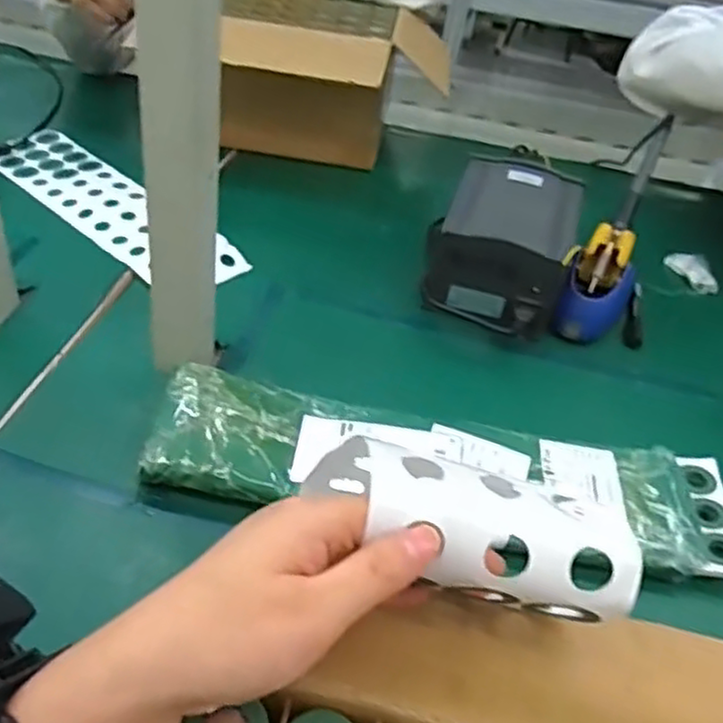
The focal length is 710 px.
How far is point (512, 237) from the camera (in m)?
0.701
